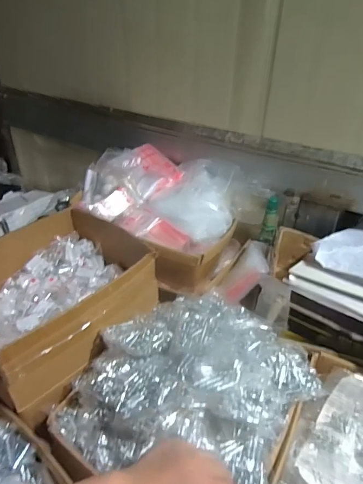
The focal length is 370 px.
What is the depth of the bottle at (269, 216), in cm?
81.8
